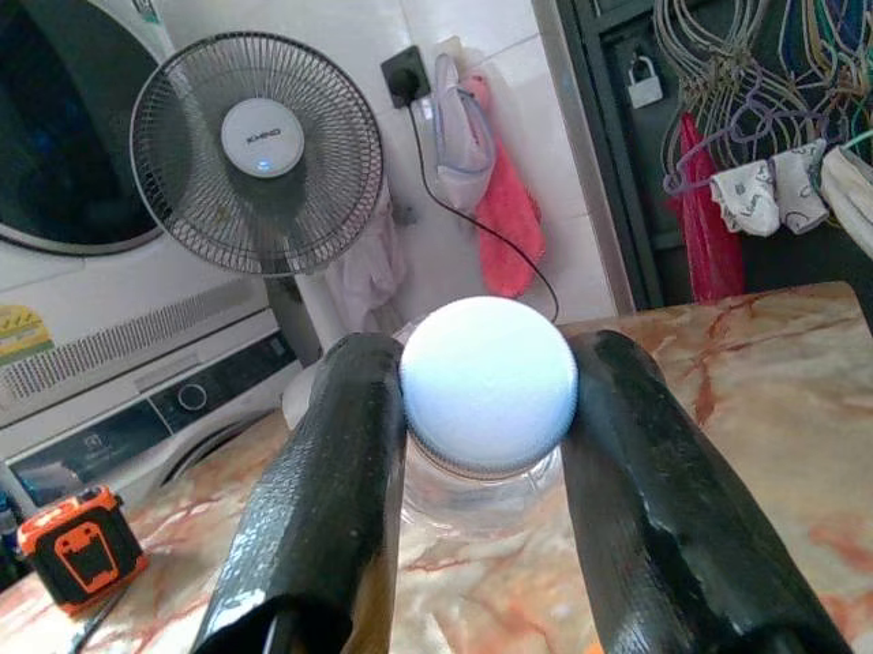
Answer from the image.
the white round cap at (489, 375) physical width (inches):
1.1
